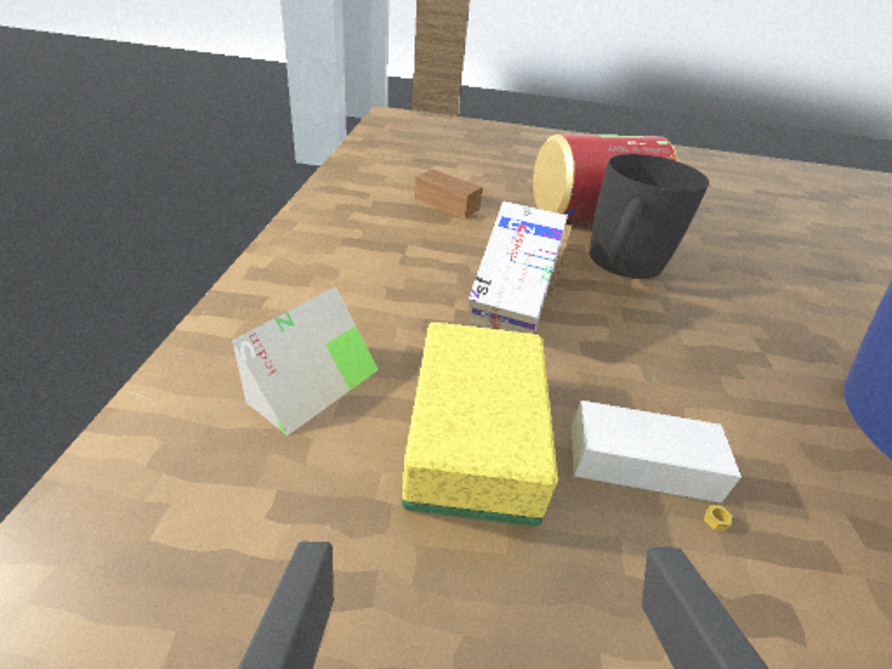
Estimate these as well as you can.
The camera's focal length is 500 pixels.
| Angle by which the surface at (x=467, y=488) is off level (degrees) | 90 |
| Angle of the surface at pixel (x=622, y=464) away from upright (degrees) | 2 |
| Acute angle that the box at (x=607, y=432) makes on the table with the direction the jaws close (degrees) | 8 |
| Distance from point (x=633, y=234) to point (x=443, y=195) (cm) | 17.2 |
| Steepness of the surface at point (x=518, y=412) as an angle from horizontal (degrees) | 0 |
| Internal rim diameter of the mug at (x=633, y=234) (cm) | 7.2 |
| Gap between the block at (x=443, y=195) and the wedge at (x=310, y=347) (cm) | 20.5 |
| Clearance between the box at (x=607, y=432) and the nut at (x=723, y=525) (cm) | 0.5 |
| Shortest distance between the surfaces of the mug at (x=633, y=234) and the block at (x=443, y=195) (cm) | 10.6 |
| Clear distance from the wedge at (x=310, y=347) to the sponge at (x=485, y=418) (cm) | 2.6 |
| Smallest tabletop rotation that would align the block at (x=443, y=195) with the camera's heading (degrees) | 60 |
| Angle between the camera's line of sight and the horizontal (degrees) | 38 |
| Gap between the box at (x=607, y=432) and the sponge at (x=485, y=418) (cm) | 1.8 |
